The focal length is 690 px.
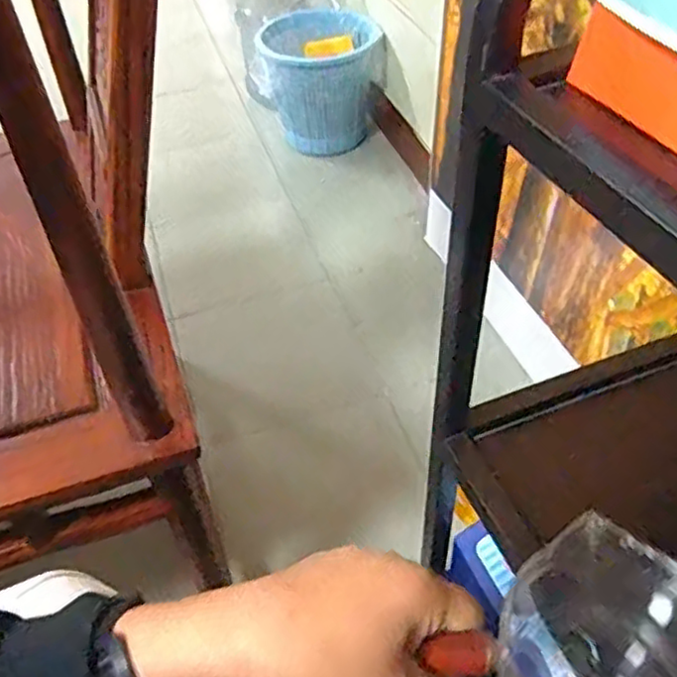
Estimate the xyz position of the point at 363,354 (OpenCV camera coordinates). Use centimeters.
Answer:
(4.7, 3.0, 131.6)

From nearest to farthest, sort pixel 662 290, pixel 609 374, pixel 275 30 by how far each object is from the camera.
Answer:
pixel 609 374
pixel 662 290
pixel 275 30

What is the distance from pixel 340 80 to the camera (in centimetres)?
152.5

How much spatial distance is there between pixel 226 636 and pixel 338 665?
5.0cm

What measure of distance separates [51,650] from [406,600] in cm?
15.7

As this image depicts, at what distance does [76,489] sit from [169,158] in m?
1.051

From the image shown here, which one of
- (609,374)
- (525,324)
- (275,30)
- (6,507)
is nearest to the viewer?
(6,507)

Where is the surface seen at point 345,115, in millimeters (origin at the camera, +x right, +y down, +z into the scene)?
(16, -513, 1579)

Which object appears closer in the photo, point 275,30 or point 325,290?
point 325,290

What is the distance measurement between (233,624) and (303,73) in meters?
1.431

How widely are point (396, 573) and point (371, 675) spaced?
45 mm

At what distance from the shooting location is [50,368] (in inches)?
22.39

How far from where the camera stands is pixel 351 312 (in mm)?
1357

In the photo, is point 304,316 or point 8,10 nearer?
point 8,10

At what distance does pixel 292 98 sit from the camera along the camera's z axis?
5.158ft

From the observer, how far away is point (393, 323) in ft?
4.343

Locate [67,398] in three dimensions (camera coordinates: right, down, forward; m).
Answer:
(-0.218, 0.049, 0.553)

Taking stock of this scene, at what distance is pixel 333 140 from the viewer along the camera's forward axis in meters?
1.621

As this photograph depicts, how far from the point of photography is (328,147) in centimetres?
163.6

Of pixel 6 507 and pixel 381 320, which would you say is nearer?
pixel 6 507

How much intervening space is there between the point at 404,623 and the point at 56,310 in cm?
43.2

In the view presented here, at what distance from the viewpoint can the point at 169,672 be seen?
28.7 centimetres

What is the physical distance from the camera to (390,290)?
135.5 cm
